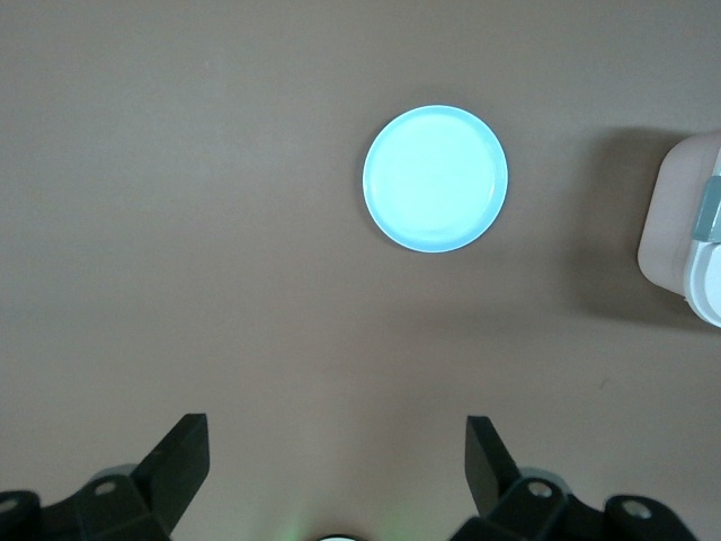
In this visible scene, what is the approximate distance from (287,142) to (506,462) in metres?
0.524

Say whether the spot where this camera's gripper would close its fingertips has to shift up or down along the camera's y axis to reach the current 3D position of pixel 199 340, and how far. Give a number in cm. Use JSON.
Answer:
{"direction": "down", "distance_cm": 3.2}

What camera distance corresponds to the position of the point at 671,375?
2.053 feet

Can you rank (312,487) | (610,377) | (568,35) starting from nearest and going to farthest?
(568,35) → (610,377) → (312,487)

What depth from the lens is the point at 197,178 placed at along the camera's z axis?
581 mm

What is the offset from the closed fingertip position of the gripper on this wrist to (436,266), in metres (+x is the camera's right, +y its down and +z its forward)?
(0.110, -0.074, 0.436)

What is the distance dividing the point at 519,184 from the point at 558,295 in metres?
0.165

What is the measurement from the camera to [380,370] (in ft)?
2.066

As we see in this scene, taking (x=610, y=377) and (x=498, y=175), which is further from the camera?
(x=610, y=377)

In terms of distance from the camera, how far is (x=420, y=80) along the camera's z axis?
55.4 centimetres

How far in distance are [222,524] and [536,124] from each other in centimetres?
74.8

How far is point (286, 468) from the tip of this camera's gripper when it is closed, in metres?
0.559

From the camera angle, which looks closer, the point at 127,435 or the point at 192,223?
the point at 192,223

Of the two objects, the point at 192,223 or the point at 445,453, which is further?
the point at 445,453

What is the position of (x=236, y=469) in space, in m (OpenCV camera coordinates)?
(-0.196, 0.296, 0.663)

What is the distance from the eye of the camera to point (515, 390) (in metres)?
0.633

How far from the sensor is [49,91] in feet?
1.847

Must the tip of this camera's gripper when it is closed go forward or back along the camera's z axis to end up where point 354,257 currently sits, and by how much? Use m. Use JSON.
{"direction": "forward", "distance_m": 0.435}

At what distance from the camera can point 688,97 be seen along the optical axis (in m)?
0.552

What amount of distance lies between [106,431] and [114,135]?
0.432 m

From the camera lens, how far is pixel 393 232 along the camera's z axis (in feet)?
1.900

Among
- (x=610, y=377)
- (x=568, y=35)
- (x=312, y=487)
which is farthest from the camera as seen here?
(x=312, y=487)

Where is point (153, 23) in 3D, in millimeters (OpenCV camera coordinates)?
(-265, -318, 545)

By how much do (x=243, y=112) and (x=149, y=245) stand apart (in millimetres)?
223

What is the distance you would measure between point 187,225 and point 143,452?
357mm

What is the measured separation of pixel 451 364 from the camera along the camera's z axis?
627mm

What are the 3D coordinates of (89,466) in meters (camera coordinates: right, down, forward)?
(-0.422, 0.293, 0.666)
